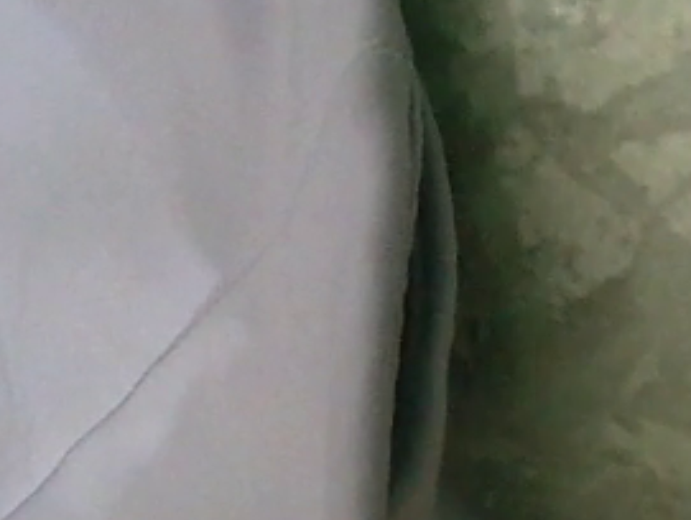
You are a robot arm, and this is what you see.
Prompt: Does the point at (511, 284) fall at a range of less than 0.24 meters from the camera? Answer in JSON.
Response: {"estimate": true}

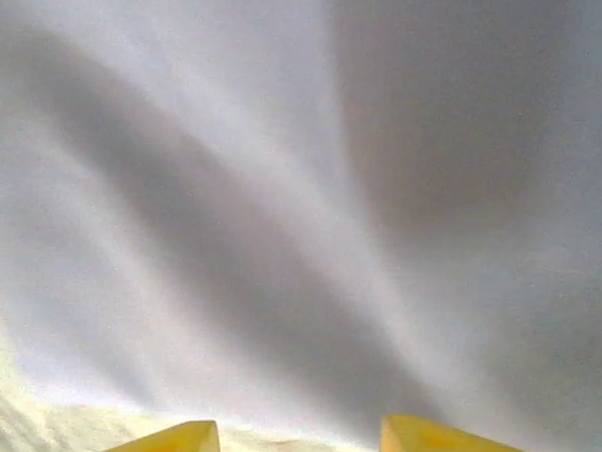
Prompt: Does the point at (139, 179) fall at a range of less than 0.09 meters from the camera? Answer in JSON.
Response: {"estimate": false}

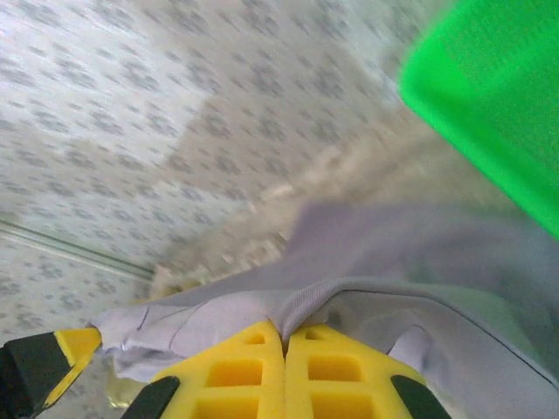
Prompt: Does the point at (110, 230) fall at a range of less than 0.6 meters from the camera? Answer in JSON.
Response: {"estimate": false}

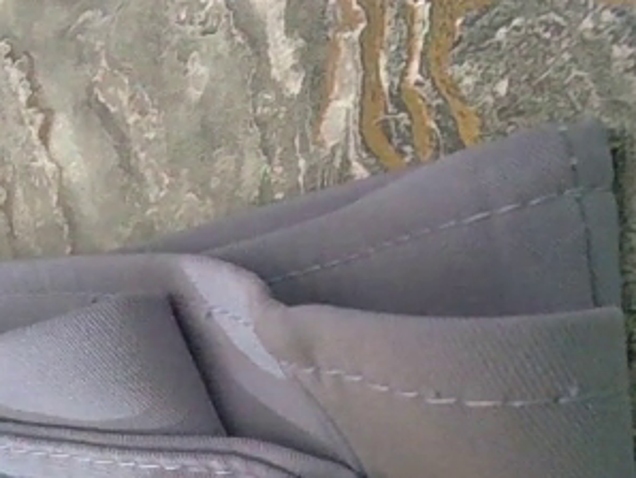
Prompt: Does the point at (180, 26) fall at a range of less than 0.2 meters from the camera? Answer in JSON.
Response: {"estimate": true}

